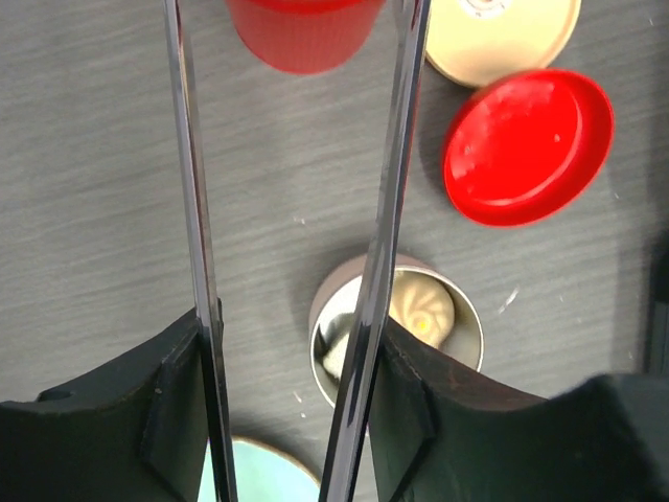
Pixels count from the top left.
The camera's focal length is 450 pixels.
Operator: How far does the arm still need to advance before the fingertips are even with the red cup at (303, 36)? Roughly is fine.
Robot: 0.15 metres
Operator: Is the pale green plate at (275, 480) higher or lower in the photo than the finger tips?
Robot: Lower
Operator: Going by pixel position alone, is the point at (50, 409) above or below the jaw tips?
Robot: Below
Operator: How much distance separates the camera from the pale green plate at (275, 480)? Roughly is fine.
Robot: 0.38 metres
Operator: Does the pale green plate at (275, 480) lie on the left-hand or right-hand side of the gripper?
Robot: Left
